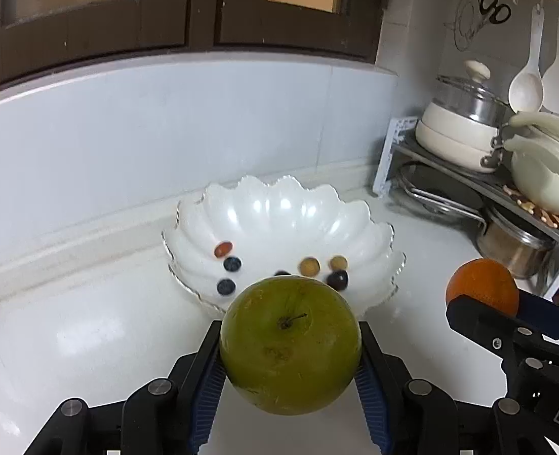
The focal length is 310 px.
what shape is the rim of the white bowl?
it's round with a wavy, scalloped edge.
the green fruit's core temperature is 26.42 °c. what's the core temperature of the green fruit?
26.42 °c
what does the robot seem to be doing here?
moving a green fruit near a bowl
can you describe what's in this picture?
a black gripper holds a round green fruit in front of a white scalloped bowl on a white counter, with an orange fruit at the right and pots on a rack behind it.
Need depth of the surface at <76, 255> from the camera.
14.1 inches
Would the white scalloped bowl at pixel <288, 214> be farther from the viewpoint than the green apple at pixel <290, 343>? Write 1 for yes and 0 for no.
1
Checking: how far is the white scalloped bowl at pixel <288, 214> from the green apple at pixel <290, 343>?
15.4 inches
